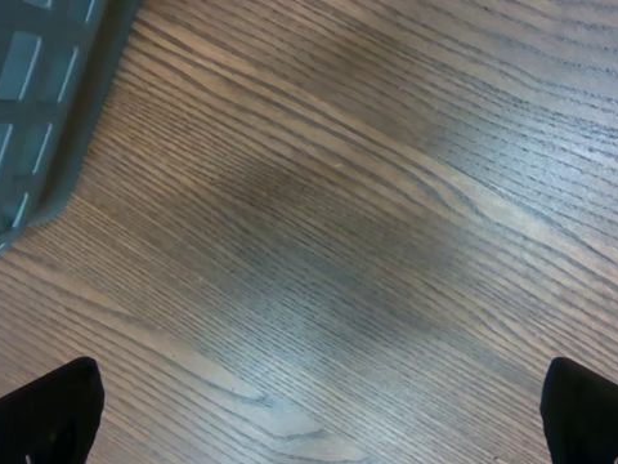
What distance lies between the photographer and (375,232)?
0.709 feet

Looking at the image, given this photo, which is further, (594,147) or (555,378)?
(594,147)

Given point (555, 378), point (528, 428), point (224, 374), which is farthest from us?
point (224, 374)

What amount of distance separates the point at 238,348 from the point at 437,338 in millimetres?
113

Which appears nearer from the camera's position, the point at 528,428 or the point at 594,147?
the point at 594,147

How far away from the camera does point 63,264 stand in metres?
0.27

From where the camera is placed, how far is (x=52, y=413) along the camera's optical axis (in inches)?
3.10

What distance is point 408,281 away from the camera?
0.22m

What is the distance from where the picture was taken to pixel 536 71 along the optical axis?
0.610 feet

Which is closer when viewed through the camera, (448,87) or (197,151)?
(448,87)

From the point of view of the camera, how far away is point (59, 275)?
269 millimetres

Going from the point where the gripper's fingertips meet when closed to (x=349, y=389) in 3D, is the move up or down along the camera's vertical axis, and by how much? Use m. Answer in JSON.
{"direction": "down", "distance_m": 0.055}

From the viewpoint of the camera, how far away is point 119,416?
28.0 cm

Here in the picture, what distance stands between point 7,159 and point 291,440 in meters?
0.21

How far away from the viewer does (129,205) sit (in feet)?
0.81

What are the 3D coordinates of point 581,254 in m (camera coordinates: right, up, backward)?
(0.130, -0.011, -0.195)

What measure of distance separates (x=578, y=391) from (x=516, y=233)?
136 millimetres

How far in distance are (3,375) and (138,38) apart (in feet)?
0.83

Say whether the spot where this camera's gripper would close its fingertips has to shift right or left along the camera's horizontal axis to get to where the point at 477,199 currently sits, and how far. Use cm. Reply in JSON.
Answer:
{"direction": "right", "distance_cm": 8.1}

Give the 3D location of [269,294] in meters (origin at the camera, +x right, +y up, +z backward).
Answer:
(-0.022, -0.035, -0.236)

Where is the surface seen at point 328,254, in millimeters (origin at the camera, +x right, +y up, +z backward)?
(11, -12, -224)

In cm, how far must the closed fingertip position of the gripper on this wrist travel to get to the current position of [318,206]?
13.4

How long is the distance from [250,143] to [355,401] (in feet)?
0.51

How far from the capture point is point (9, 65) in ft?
0.54

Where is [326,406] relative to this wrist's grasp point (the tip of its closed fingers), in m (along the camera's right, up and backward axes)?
(0.009, -0.067, -0.146)

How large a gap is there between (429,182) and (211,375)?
17.1 cm

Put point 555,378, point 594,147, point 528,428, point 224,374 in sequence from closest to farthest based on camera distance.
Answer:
1. point 555,378
2. point 594,147
3. point 528,428
4. point 224,374
